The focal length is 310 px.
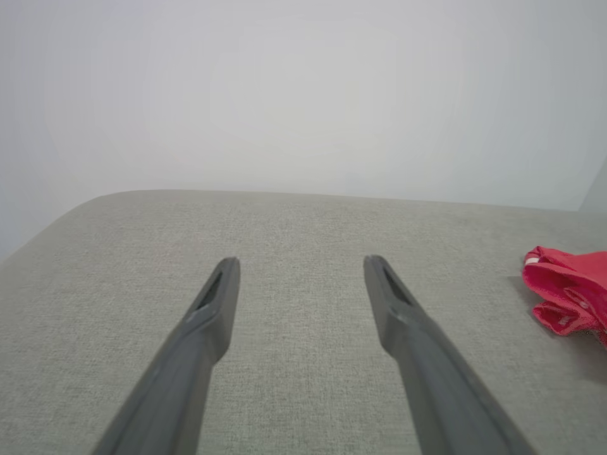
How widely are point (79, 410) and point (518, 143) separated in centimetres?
81.3

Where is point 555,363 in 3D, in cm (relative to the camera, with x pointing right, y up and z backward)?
(19.8, -10.7, -24.3)

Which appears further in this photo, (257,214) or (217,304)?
(257,214)

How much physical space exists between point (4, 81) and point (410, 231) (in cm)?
73.3

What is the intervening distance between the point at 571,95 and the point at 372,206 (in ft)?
1.72

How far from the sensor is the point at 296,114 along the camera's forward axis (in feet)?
1.96

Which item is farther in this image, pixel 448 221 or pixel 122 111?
pixel 122 111

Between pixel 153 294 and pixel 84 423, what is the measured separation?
0.369 ft

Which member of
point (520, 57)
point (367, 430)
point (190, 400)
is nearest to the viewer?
point (190, 400)

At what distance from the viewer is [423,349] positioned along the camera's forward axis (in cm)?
7.1

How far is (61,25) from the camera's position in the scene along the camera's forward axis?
49.6 centimetres

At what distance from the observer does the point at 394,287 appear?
0.302 feet

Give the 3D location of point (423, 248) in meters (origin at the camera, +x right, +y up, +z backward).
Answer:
(0.139, -0.023, -0.364)

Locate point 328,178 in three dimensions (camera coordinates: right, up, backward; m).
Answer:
(0.053, 0.105, -0.670)

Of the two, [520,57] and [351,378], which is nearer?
[351,378]

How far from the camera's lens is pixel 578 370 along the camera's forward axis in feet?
0.79

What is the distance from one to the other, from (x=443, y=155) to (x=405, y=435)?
1.934 feet

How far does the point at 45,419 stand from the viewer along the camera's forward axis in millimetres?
196

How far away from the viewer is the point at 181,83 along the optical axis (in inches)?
21.91

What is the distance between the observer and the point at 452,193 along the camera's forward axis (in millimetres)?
707

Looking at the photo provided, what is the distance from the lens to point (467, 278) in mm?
320

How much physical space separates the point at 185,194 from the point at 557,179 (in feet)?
2.62

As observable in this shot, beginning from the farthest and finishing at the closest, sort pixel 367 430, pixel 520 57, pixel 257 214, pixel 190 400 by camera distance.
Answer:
1. pixel 520 57
2. pixel 257 214
3. pixel 367 430
4. pixel 190 400
